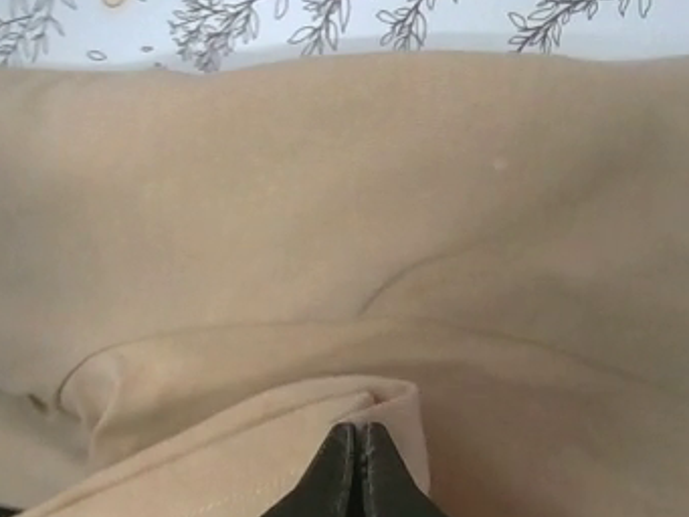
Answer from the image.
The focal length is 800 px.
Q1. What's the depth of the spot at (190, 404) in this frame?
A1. 21.8 cm

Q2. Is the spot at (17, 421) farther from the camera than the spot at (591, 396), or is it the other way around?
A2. the spot at (17, 421)

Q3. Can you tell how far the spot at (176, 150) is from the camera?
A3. 21.1 cm

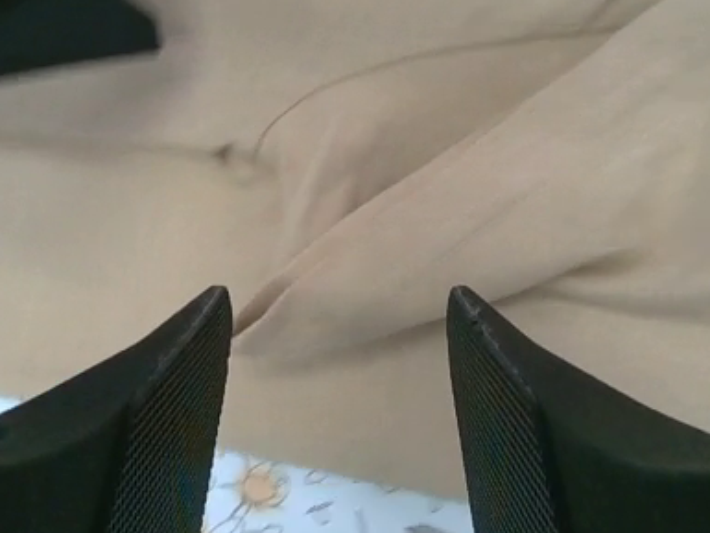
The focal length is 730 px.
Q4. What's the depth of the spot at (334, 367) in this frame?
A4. 25.6 cm

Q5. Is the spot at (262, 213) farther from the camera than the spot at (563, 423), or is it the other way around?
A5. the spot at (262, 213)

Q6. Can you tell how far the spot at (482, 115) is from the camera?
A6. 23.2 cm

